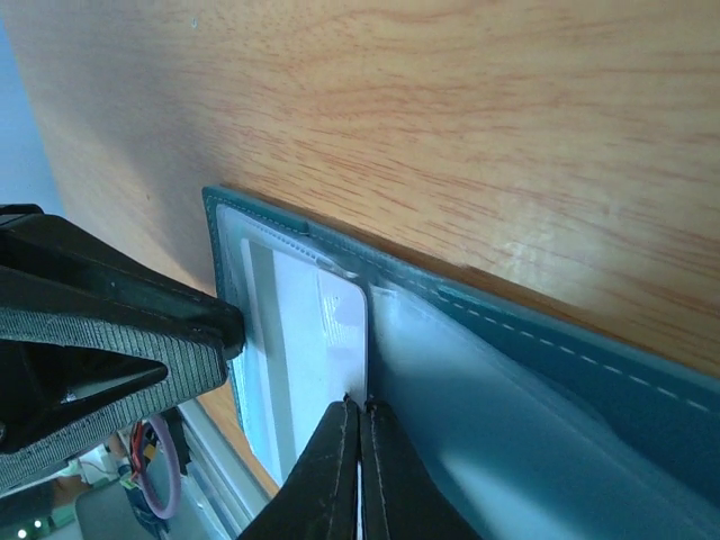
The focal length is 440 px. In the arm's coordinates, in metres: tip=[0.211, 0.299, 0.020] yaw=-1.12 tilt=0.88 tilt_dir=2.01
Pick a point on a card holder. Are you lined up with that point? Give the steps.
Card holder: at (554, 430)
Going straight down, the gripper lands at: (398, 399)
Error right in the image ≈ 0.036 m
Error up in the image ≈ 0.021 m (as if seen from straight overhead; perspective puts the point's pixel below the landing spot)
Image right, in the arm's axes = (cos(yaw), sin(yaw)) = (cos(-1.12), sin(-1.12)) = (0.436, -0.900)
Image up, in the arm's axes = (-sin(yaw), cos(yaw)) = (0.900, 0.436)
Move = error right · image right + error up · image up = 0.036 · (0.436, -0.900) + 0.021 · (0.900, 0.436) = (0.035, -0.023) m
New position = tip + move = (0.211, 0.299) + (0.035, -0.023) = (0.246, 0.276) m
Distance to move = √(0.035² + (-0.023)²) = 0.042 m
Lined up (within 0.02 m)? 0.042 ≥ 0.02, so no
